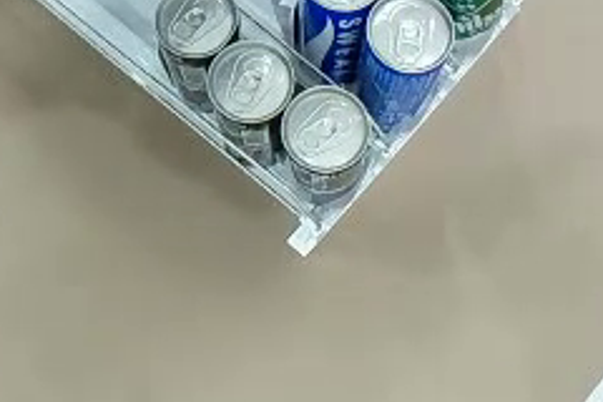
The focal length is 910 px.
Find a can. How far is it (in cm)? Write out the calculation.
Position in the image: (413, 28)
Endpoints: (367, 46), (439, 75)
Apparent size = sqrt((439 - 367)**2 + (75 - 46)**2) = 78 px
True size ~ 4.6 cm
Depth = focal length * true size / apparent size = 910 * 4.6 / 78 = 53.7 cm
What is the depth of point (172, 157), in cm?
65.0
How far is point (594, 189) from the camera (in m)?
0.62
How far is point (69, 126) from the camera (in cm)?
66.1
